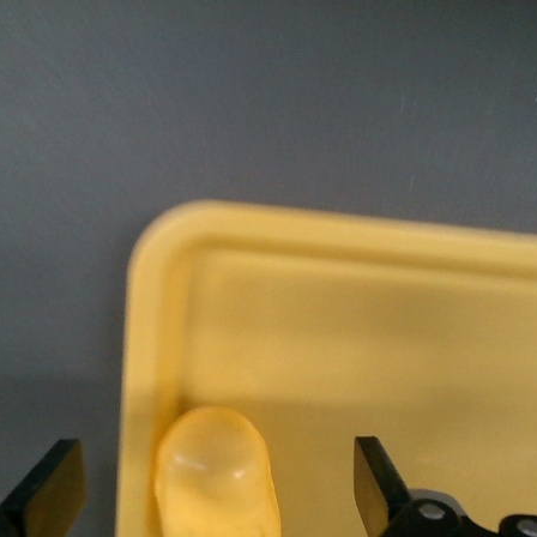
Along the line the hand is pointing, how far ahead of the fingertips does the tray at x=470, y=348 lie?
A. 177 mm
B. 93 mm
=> B. 93 mm
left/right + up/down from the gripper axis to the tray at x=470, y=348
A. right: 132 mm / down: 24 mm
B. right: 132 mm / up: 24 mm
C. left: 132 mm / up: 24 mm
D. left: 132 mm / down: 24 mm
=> B. right: 132 mm / up: 24 mm
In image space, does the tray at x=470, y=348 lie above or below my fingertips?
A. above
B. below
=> A. above
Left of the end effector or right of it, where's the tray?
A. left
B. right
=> B. right
